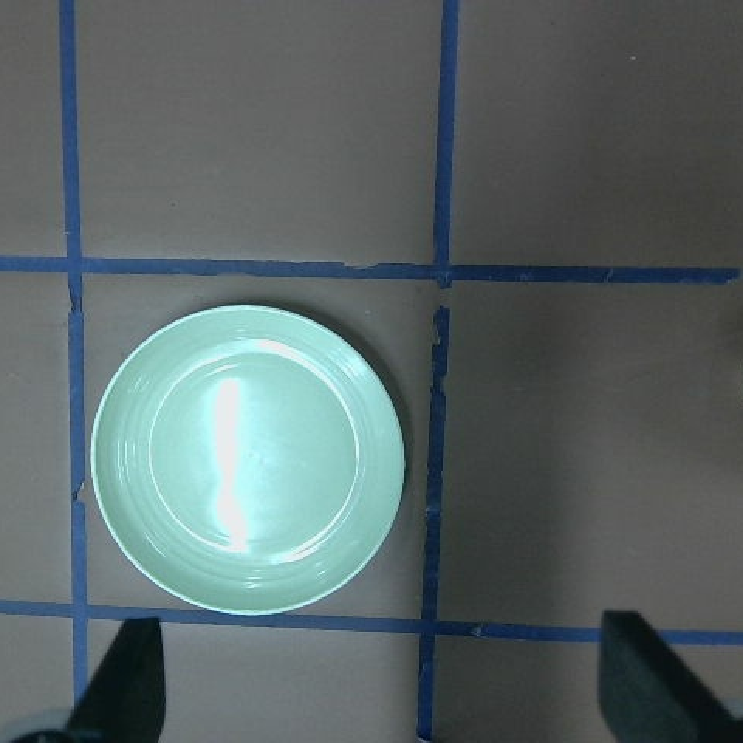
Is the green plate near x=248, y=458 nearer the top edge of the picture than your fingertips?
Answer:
Yes.
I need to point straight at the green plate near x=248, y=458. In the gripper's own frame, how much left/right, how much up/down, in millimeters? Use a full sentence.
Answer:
Aligning the claw with the green plate near x=248, y=458 in the tool frame takes 60 mm to the left and 33 mm down.
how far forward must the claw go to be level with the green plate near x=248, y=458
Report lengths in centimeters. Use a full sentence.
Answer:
Along where the gripper points, the separation between its tips and the green plate near x=248, y=458 is 31.6 cm.
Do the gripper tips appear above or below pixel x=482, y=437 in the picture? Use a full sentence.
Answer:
In the picture, the gripper tips are below pixel x=482, y=437.
